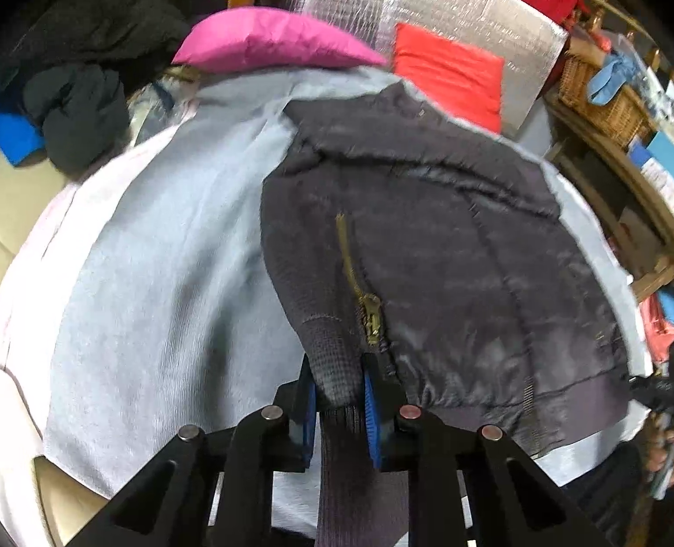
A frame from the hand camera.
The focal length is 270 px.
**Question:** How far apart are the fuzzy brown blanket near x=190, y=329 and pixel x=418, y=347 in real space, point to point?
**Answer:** Not in this picture

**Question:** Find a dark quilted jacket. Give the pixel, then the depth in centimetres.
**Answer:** x=448, y=262, 24.9cm

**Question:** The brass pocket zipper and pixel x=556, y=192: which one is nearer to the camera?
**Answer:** The brass pocket zipper

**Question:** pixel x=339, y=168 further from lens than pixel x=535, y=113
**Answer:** No

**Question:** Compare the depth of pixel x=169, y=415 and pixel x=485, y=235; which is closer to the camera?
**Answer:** Pixel x=169, y=415

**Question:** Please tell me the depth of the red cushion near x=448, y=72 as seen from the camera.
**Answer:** Approximately 64.4cm

